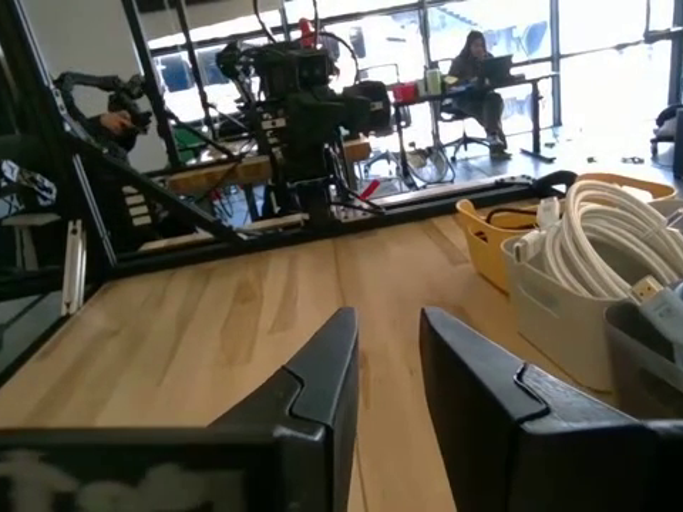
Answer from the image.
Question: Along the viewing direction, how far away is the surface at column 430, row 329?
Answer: 10.1 cm or so.

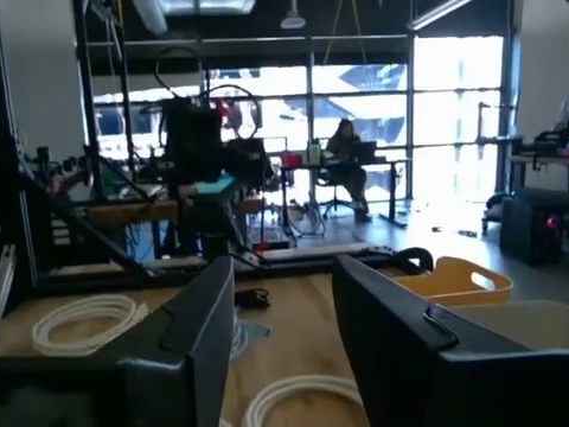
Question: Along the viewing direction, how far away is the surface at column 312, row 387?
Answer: 42.0 cm or so.

